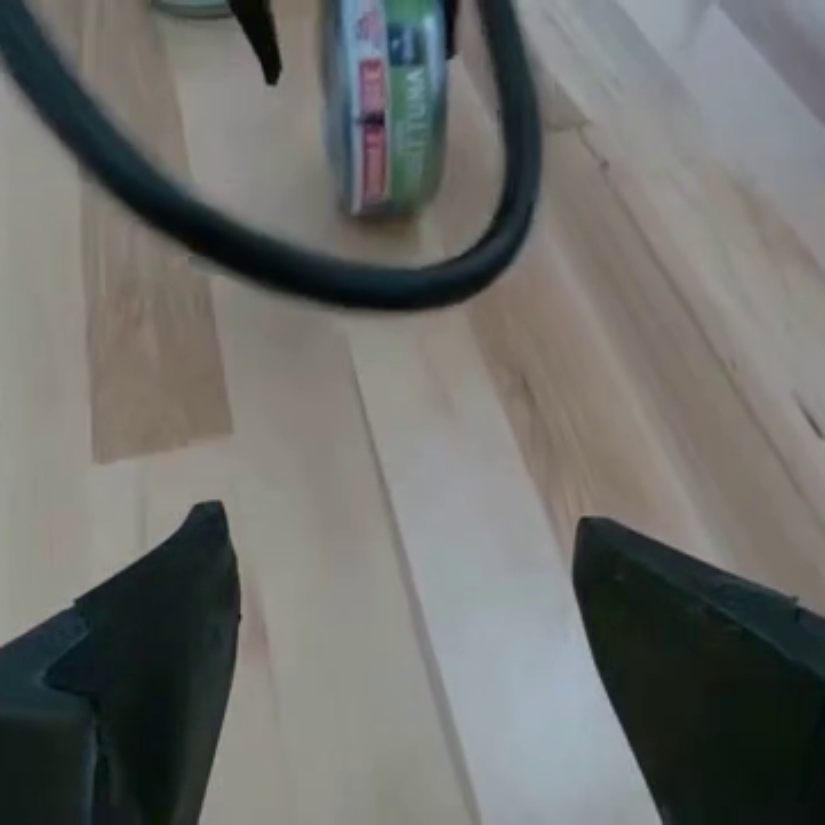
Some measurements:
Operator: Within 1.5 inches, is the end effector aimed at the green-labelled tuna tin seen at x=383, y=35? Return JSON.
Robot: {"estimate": false}
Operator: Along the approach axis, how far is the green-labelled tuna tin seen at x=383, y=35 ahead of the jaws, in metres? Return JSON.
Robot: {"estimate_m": 0.156}
